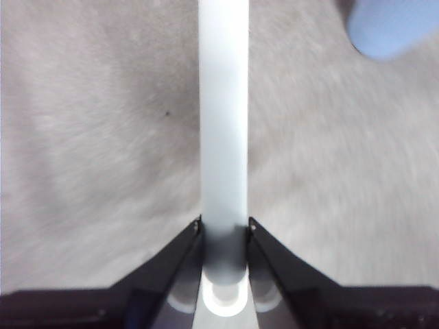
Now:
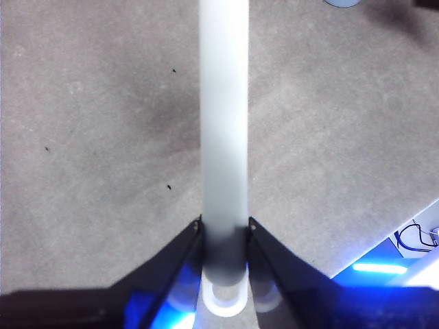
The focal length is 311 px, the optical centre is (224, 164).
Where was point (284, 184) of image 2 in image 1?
hidden
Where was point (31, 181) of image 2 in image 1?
out of view
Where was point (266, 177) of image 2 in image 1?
hidden
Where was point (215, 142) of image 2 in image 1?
moved
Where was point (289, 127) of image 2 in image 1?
[299, 198]
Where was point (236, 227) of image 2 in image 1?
moved
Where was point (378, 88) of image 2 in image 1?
[409, 159]
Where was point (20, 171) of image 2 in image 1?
out of view
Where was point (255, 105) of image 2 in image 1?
[261, 166]
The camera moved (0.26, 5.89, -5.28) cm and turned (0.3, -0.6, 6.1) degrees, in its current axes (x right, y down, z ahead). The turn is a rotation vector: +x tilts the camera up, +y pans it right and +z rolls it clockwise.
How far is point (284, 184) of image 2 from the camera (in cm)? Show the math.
Match in image 1: hidden, so can't triangulate
Depth: about 29.9 cm
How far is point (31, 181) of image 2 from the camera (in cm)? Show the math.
Match in image 1: out of view, so can't triangulate
Depth: about 29.4 cm
